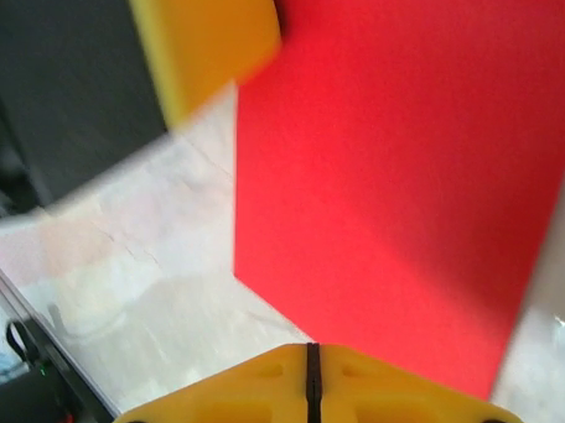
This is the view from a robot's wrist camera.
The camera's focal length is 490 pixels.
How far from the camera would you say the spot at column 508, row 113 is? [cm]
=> The depth is 8.7 centimeters.
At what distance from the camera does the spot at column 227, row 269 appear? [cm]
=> The spot at column 227, row 269 sits about 18.2 centimeters away.
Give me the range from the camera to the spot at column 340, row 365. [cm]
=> It's roughly 8.0 centimeters from the lens.
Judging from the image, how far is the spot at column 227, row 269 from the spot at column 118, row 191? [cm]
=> About 8.9 centimeters, straight-line.
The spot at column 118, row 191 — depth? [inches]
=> The depth is 9.5 inches.
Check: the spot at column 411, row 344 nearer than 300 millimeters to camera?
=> yes
